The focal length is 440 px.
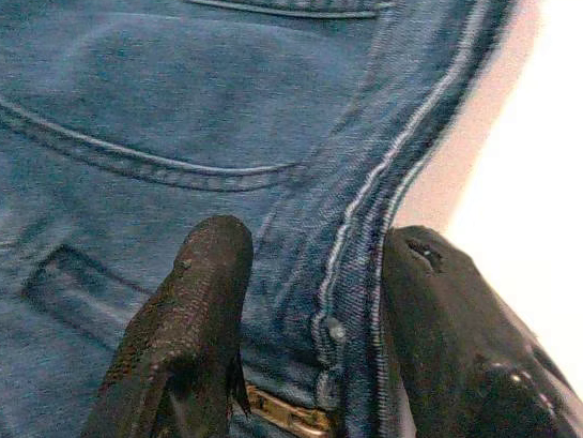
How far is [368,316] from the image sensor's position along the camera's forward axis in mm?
87

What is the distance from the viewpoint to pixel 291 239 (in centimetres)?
11.0

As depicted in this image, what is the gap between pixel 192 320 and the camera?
0.207ft

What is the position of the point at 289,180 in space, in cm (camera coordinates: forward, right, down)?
(13.3, -0.1, -1.1)

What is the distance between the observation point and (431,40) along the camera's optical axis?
0.137 m

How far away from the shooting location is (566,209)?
0.116 m

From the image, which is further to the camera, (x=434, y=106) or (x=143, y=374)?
(x=434, y=106)

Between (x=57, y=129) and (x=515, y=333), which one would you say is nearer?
(x=515, y=333)

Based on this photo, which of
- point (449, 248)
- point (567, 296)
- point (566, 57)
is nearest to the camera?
point (449, 248)

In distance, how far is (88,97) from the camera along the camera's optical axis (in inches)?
5.59

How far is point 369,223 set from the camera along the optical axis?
97 millimetres

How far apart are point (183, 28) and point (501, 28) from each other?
0.360 ft

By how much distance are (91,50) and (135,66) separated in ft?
0.055

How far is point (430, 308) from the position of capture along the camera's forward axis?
2.68 inches

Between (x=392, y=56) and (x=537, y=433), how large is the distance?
12.1cm

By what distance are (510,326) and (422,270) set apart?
1.6 cm

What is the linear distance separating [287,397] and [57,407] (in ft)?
0.214

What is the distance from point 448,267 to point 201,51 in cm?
11.8

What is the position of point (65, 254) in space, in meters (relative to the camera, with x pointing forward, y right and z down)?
(0.135, -0.071, 0.011)

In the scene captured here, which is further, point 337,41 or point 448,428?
point 337,41

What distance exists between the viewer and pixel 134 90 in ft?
0.475

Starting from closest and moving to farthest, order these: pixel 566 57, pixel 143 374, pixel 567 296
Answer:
pixel 143 374 < pixel 567 296 < pixel 566 57

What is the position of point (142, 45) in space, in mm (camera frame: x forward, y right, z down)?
(150, -52, -61)
